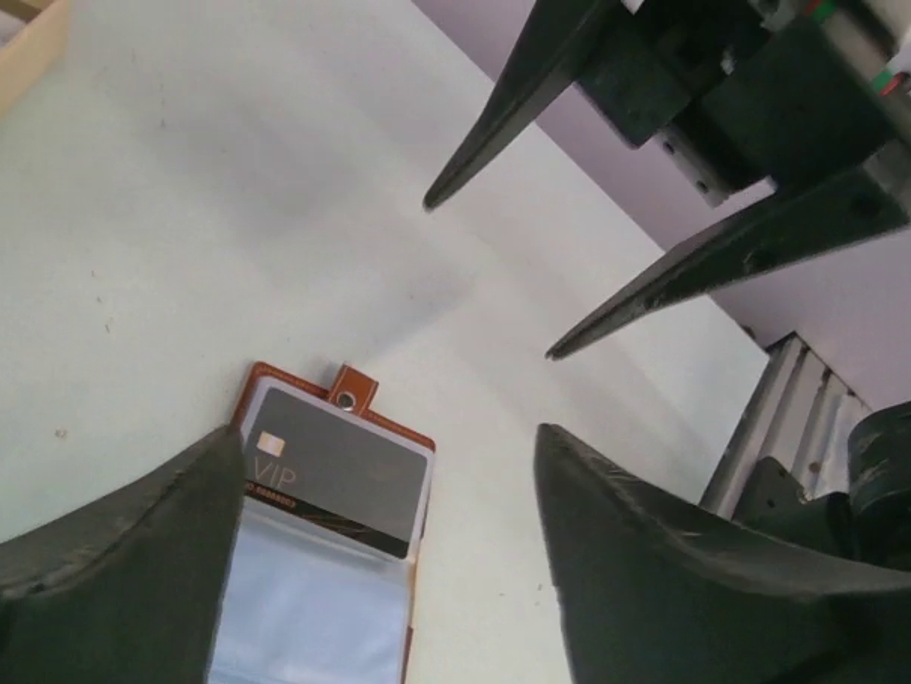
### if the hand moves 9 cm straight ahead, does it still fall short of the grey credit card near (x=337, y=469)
no

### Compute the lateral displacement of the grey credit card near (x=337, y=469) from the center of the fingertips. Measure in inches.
left: 1.0 in

